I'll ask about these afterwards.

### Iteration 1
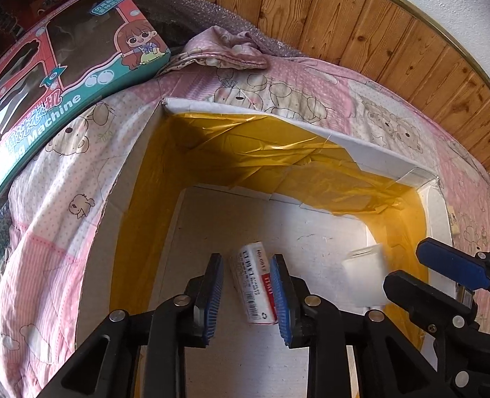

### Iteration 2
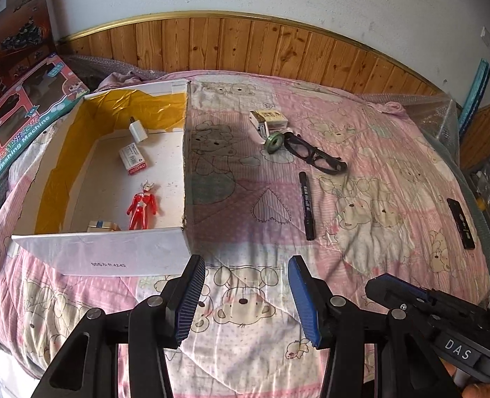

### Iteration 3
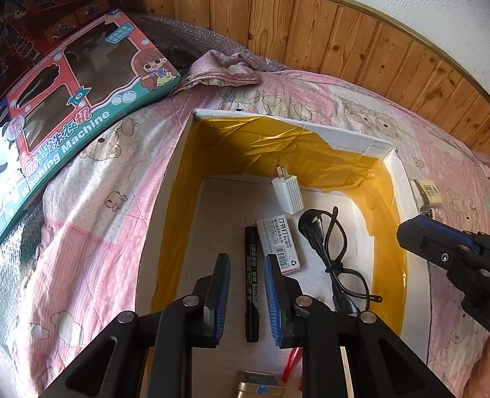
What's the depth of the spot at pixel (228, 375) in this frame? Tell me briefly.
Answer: Its depth is about 18.0cm.
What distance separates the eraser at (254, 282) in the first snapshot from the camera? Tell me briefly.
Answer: Close to 17.8cm.
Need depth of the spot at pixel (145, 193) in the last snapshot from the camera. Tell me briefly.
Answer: I'd estimate 28.4cm.
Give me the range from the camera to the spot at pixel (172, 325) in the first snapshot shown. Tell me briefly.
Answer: Maybe 6.2cm.
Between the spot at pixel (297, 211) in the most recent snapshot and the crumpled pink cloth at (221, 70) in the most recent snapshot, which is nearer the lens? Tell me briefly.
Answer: The spot at pixel (297, 211) in the most recent snapshot is closer to the camera.
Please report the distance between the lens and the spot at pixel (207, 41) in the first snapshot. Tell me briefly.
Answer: It's roughly 26.5cm from the lens.
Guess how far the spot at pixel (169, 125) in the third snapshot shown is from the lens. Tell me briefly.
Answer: Roughly 33.3cm.
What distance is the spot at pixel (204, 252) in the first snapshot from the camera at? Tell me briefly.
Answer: Depth: 20.0cm.
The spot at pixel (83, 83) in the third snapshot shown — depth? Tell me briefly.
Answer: Roughly 26.6cm.
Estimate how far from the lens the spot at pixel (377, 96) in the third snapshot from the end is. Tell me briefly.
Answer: 34.3cm, roughly.
